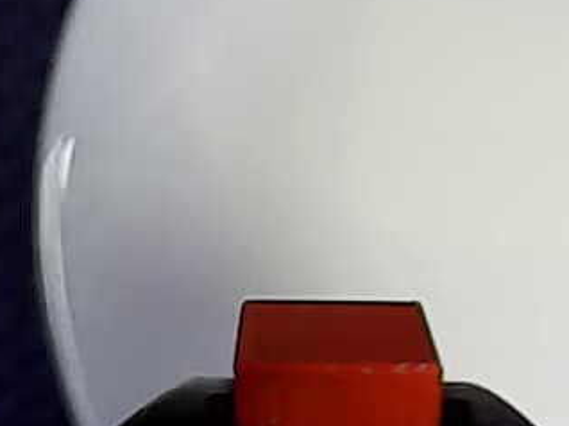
Prompt: Is the white plate at [464, 56] out past 30 cm from the camera?
Response: No

Prompt: What is the true 3D distance from the white plate at [464, 56] to point [416, 136]? (in cm) A rough figure will do. Just the number.
Response: 2

Prompt: Depth estimate for point [467, 92], please. (in cm) A rough figure will do. Just the number.
Response: 20

Prompt: how far is it point [512, 154] to point [349, 237]
(in cm) A rough figure will do. Just the number.
Response: 4

Prompt: Could you estimate how far point [512, 154] is from the camera? (in cm) A rough figure will do. Just the number.
Response: 20

Prompt: How far into the scene is point [550, 398], counting from the camera? (in cm) A rough figure will do. Just the number.
Response: 20

